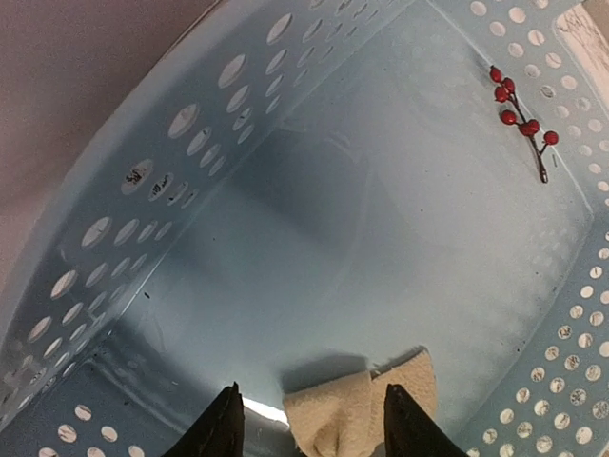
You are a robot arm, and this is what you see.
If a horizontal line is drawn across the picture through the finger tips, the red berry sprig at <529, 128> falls above it.
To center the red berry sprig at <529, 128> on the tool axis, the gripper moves 0.112 m right and 0.082 m up.
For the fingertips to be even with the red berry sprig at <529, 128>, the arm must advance 0.082 m.
